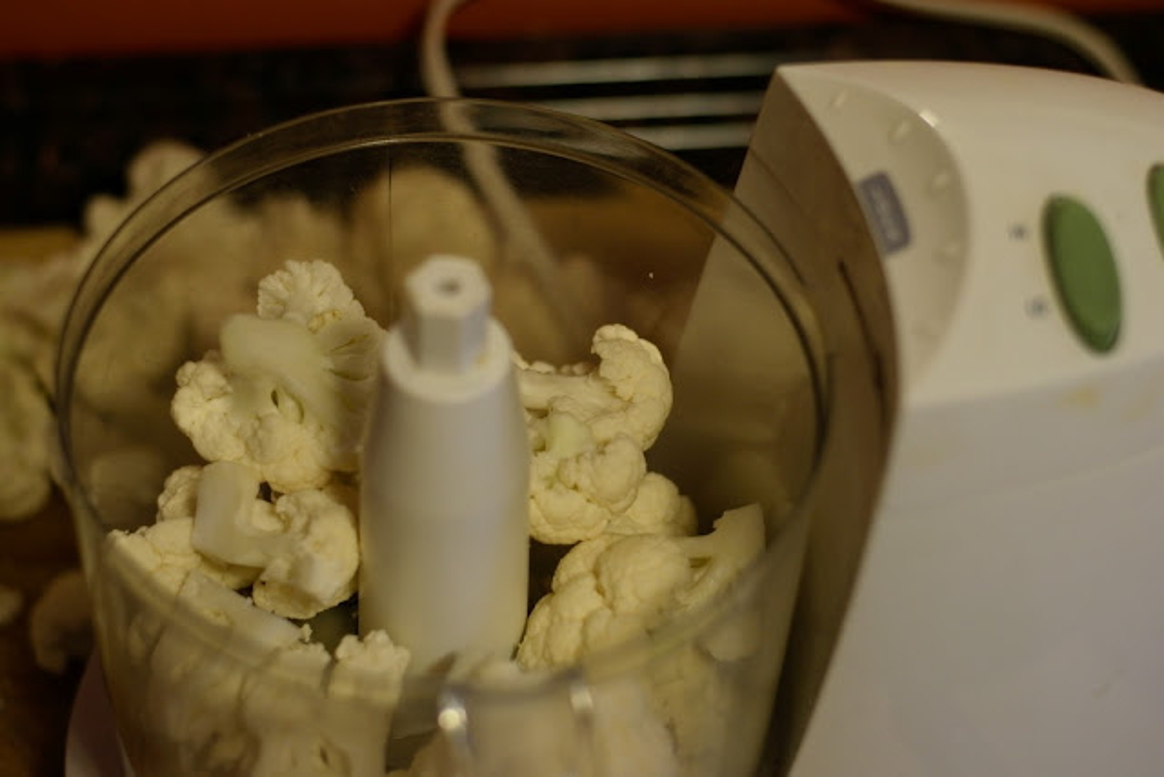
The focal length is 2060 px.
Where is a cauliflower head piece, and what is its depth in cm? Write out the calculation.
Position in the image: (286, 381)
Endpoints: (240, 463), (342, 279)
Apparent size = sqrt((342 - 240)**2 + (463 - 279)**2) = 210 px
True size ~ 4.8 cm
Depth = focal length * true size / apparent size = 2060 * 4.8 / 210 = 47.1 cm
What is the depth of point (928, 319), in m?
0.405
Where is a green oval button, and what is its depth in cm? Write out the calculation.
Position in the image: (1084, 272)
Endpoints: (1061, 197), (1106, 350)
Apparent size = sqrt((1106 - 1061)**2 + (350 - 197)**2) = 159 px
True size ~ 3.2 cm
Depth = focal length * true size / apparent size = 2060 * 3.2 / 159 = 41.5 cm
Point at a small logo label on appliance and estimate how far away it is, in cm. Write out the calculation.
Position in the image: (884, 211)
Endpoints: (872, 175), (899, 250)
Apparent size = sqrt((899 - 872)**2 + (250 - 175)**2) = 80 px
True size ~ 1.6 cm
Depth = focal length * true size / apparent size = 2060 * 1.6 / 80 = 41.2 cm
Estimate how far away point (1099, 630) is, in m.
0.448
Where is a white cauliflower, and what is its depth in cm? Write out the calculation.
Position in the image: (635, 586)
Endpoints: (519, 645), (762, 526)
Apparent size = sqrt((762 - 519)**2 + (645 - 526)**2) = 271 px
True size ~ 6.1 cm
Depth = focal length * true size / apparent size = 2060 * 6.1 / 271 = 46.4 cm
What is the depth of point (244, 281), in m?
0.517
